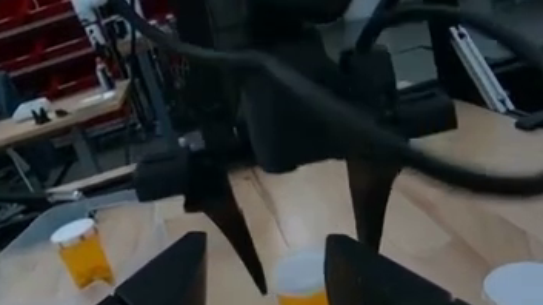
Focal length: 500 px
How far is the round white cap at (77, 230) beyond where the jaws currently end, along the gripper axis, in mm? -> 354
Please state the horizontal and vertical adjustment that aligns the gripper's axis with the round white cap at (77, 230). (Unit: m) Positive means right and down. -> -0.16, 0.17
